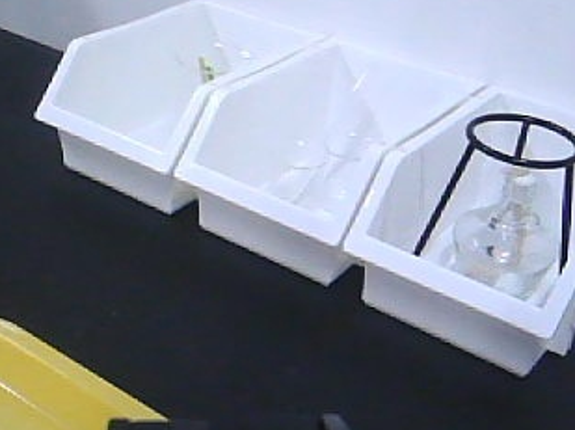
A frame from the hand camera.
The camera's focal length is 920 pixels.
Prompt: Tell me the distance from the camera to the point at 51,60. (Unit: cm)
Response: Approximately 108.1 cm.

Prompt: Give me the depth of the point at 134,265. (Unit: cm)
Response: Its depth is about 72.4 cm.

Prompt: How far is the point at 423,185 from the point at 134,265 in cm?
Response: Roughly 23.4 cm in a straight line.

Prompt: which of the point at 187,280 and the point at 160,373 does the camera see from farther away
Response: The point at 187,280 is the farther one.

